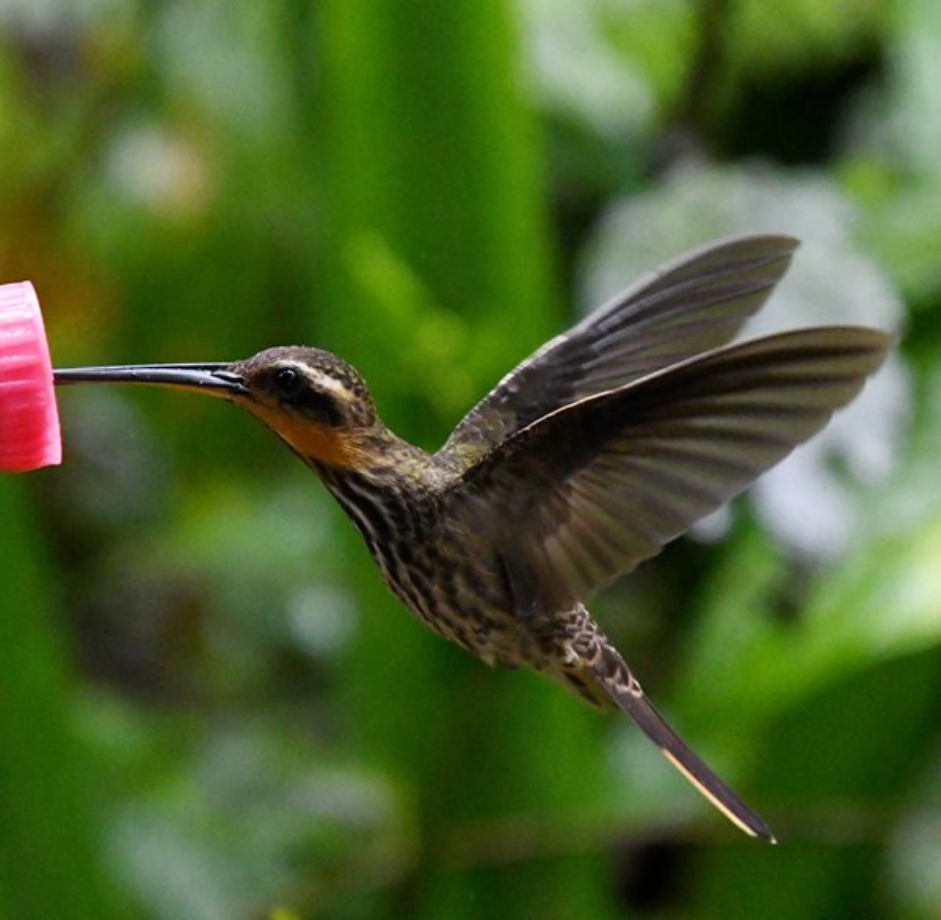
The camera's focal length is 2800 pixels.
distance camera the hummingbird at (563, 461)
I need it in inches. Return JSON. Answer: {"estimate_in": 15.2}
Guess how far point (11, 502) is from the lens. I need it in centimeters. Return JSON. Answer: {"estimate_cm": 51.0}
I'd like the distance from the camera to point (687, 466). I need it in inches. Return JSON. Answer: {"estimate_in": 14.8}
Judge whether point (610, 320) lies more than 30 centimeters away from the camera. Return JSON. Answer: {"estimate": true}
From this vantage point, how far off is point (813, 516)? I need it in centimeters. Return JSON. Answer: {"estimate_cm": 46.8}
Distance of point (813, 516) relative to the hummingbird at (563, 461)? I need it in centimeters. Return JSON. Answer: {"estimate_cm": 9.3}
